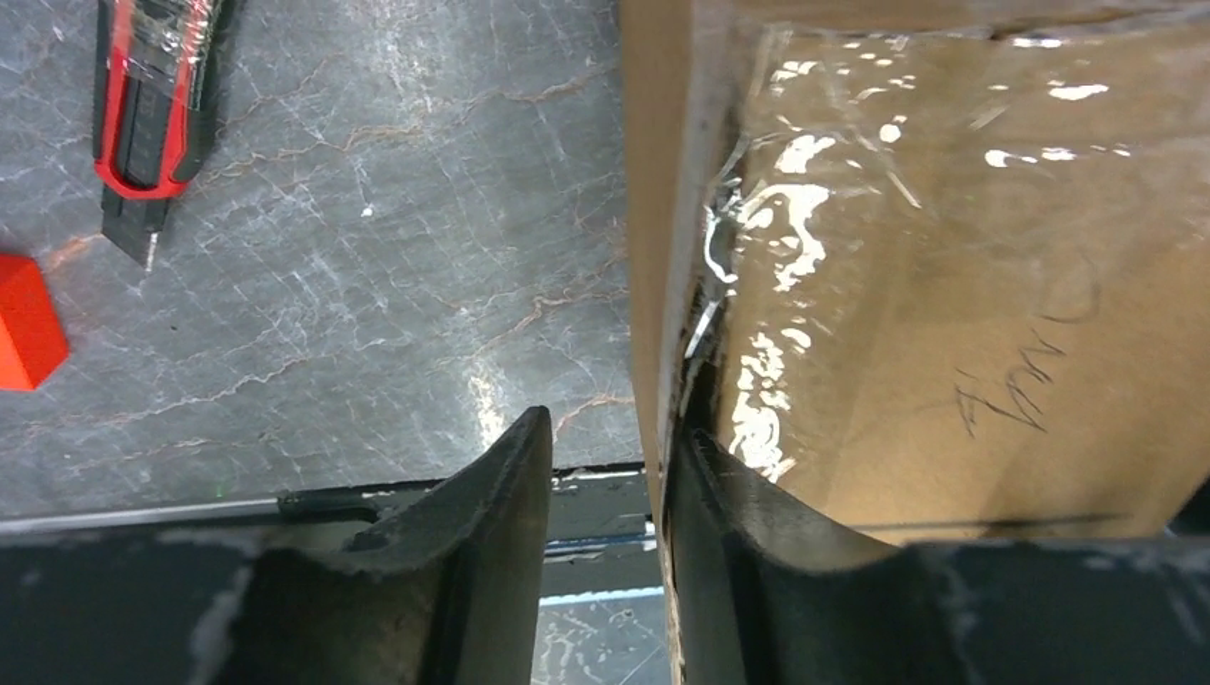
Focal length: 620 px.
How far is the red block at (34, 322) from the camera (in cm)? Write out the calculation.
True size ~ 5.4 cm
Opposite edges: (34, 260), (34, 390)
Apparent size = 390 - 260 = 130 px
Distance = focal length * true size / apparent size = 620 * 5.4 / 130 = 25.8 cm
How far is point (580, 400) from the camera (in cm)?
31.8
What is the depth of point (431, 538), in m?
0.076
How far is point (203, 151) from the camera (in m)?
0.220
